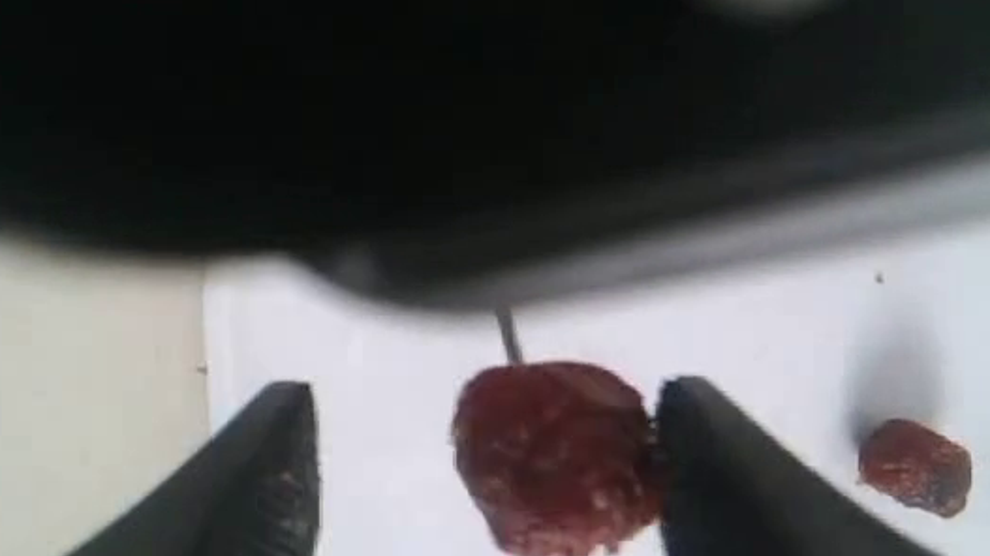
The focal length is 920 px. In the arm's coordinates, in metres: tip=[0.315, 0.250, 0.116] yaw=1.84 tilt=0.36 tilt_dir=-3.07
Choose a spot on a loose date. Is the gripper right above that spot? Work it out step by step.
Loose date: at (917, 463)
Going straight down, the gripper lands at: (487, 437)
Error right in the picture ~ 0.123 m
Error up in the picture ~ -0.036 m
Picture right, in the arm's axes = (cos(yaw), sin(yaw)) = (cos(1.84), sin(1.84)) = (-0.266, 0.964)
Picture up, in the arm's axes = (-sin(yaw), cos(yaw)) = (-0.964, -0.266)
Move = error right * picture right + error up * picture up = 0.123 * (-0.266, 0.964) + (-0.036) * (-0.964, -0.266) = (0.002, 0.128) m
Goal = tip + move = (0.315, 0.250) + (0.002, 0.128) = (0.317, 0.378) m
Length of the move = sqrt(0.002**2 + 0.128**2) = 0.128 m
Lined up (within 0.02 m)? 0.128 >= 0.02, so no
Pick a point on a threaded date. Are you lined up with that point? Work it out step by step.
Threaded date: at (556, 455)
Going straight down, the gripper lands at: (487, 437)
Error right in the picture ~ 0.009 m
Error up in the picture ~ -0.001 m
Picture right, in the arm's axes = (cos(yaw), sin(yaw)) = (cos(1.84), sin(1.84)) = (-0.266, 0.964)
Picture up, in the arm's axes = (-sin(yaw), cos(yaw)) = (-0.964, -0.266)
Move = error right * picture right + error up * picture up = 0.009 * (-0.266, 0.964) + (-0.001) * (-0.964, -0.266) = (-0.001, 0.009) m
Goal = tip + move = (0.315, 0.250) + (-0.001, 0.009) = (0.314, 0.259) m
Length of the move = sqrt((-0.001)**2 + 0.009**2) = 0.009 m
Lined up (within 0.02 m)? 0.009 < 0.02, so yes
